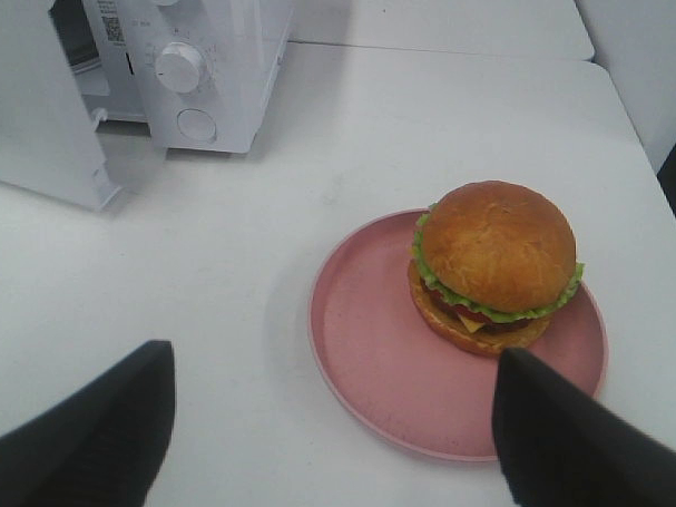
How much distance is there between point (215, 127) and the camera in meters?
0.509

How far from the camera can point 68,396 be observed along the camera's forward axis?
1.242ft

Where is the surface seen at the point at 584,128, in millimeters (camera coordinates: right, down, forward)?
(256, -130, 579)

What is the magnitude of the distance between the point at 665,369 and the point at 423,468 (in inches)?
7.48

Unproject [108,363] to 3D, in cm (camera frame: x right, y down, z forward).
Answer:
(-16.0, 7.7, 39.4)

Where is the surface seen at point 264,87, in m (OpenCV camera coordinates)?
(-0.074, -0.167, 0.557)

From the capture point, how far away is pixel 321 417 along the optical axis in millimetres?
368

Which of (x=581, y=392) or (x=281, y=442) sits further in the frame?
(x=281, y=442)

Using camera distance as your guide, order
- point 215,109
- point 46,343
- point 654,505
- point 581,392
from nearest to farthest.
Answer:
point 654,505 → point 581,392 → point 46,343 → point 215,109

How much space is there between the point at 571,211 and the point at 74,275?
0.425 meters

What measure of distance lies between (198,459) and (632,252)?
373 millimetres

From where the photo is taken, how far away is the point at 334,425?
364 mm

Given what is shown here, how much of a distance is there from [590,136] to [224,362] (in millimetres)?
430

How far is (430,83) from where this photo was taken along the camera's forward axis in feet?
2.076

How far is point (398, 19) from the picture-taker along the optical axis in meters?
0.730

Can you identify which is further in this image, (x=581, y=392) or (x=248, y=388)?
(x=248, y=388)

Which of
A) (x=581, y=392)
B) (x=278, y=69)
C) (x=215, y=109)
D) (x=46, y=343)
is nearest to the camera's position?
(x=581, y=392)

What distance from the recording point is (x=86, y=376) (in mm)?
388

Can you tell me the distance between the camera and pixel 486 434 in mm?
355

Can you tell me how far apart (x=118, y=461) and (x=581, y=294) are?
1.220 feet

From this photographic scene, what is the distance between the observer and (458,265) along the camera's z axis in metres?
0.339

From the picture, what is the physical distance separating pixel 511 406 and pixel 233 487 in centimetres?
26.9

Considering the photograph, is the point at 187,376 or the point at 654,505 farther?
the point at 187,376
